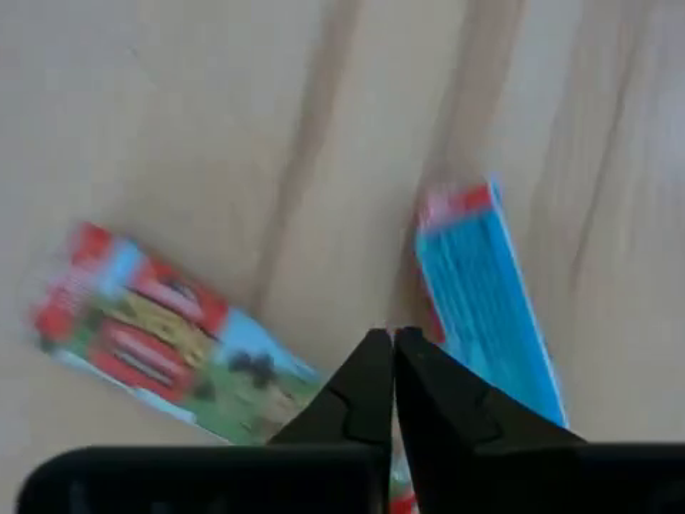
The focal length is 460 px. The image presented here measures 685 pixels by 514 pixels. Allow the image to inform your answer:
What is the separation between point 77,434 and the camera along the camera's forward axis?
0.493 feet

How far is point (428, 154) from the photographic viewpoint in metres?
0.18

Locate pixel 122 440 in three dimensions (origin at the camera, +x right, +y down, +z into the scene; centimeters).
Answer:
(-7.4, 6.1, 15.3)

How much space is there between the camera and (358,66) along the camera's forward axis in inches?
6.66

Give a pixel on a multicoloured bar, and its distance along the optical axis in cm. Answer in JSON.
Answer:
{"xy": [171, 347], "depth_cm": 15.1}

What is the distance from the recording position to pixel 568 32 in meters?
0.19

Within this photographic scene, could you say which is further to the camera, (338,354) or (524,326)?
(338,354)

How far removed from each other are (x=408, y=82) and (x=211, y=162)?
0.08 metres

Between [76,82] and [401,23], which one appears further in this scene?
[401,23]

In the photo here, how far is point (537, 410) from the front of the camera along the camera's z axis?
14.7cm

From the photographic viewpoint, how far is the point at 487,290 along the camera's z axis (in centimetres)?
14.9

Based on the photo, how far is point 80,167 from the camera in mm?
150

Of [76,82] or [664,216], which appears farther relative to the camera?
[664,216]

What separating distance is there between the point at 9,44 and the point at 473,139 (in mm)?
160

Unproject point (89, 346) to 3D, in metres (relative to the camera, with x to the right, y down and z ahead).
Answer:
(-0.081, 0.029, 0.147)

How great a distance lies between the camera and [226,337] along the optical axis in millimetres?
154

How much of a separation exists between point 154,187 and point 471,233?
0.11 m

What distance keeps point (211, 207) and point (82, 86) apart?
56 millimetres
